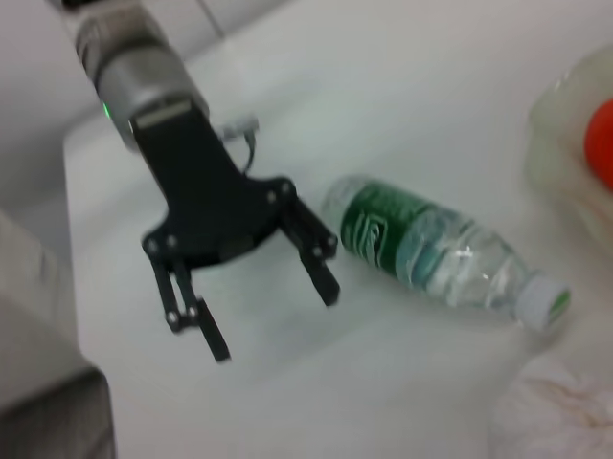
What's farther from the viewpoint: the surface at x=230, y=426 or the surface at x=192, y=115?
surface at x=230, y=426
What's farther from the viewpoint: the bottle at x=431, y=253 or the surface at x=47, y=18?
surface at x=47, y=18
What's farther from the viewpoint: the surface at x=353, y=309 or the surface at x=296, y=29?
surface at x=296, y=29
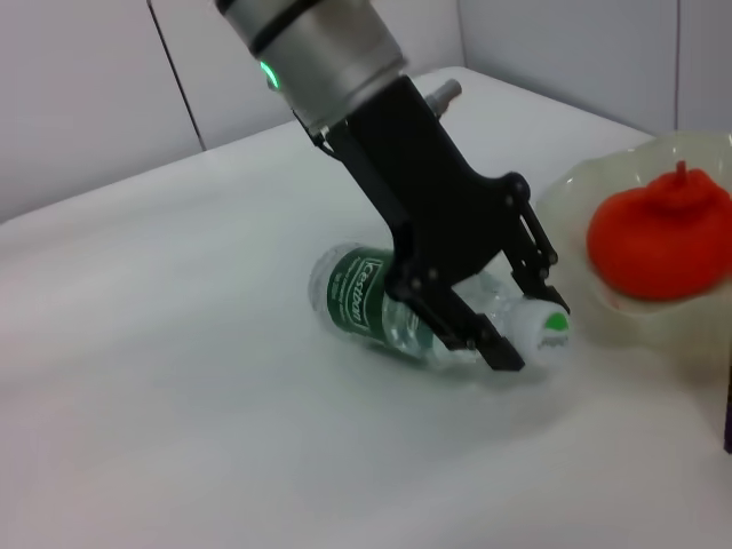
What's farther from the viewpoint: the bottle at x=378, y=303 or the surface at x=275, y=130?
surface at x=275, y=130
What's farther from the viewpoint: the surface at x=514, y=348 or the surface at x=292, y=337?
surface at x=292, y=337
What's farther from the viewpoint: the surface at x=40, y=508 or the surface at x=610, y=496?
surface at x=40, y=508
